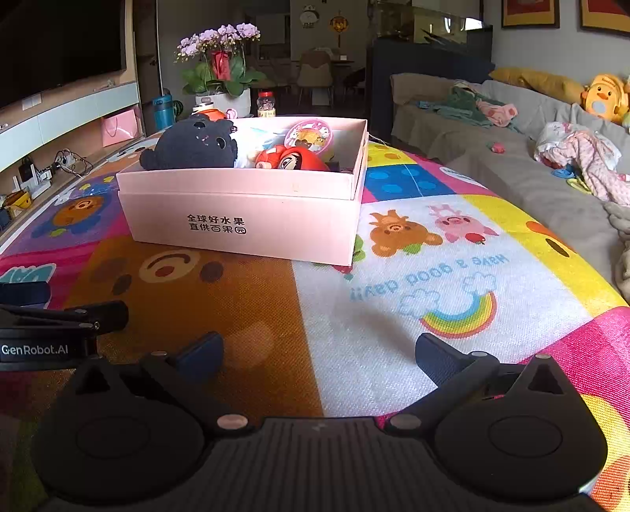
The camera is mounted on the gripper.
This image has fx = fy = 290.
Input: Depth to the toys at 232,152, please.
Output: ~20.5 cm.
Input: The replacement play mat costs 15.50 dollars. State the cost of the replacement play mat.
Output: The replacement play mat costs 15.50 dollars.
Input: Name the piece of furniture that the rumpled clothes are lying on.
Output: The grey sofa.
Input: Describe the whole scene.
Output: A pink box filled with small toys sits on a bright, cartoon-patterned mat in a living room. A grey sofa with clothes on it is on the right, and a television and a pot of pale purple flowers are on the left. Black gripper parts are visible along the bottom and left edges.
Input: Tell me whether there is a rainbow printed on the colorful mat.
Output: Yes, there is.
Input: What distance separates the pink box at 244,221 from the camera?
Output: ~19.5 cm.
